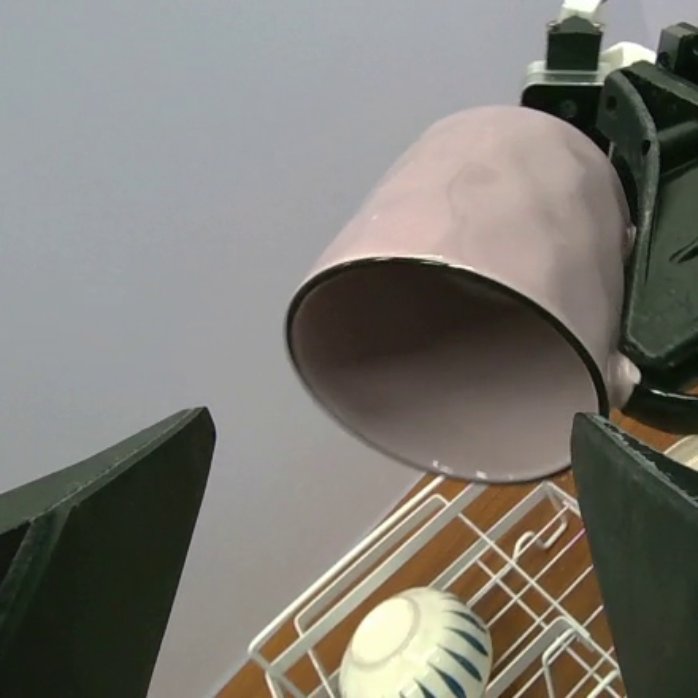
Which side of the image centre has room free of the dish rack @ 521,570, right or left? Return JSON.
Answer:
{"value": "left"}
In photo terms, if a rope tied to the dish rack @ 521,570 is pulled leftwards, does the dish rack @ 521,570 move away from the centre or toward the centre? Return JSON.
Answer:
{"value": "toward the centre"}
